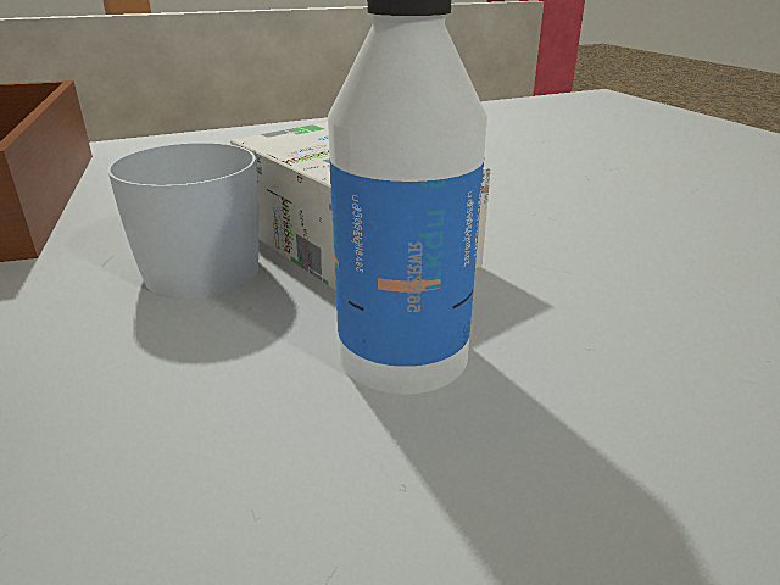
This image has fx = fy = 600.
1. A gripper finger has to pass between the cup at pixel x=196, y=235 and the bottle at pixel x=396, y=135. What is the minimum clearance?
7.7 centimeters
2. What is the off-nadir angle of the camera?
60°
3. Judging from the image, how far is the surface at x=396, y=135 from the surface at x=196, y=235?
14.9 centimeters
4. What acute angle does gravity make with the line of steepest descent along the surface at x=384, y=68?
29°
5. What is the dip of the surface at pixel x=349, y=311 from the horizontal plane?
90°
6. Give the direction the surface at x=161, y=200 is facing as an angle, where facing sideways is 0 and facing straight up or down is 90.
1°
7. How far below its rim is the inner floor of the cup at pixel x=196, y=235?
6.5 centimeters
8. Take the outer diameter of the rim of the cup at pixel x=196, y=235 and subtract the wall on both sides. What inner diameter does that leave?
7.5 centimeters
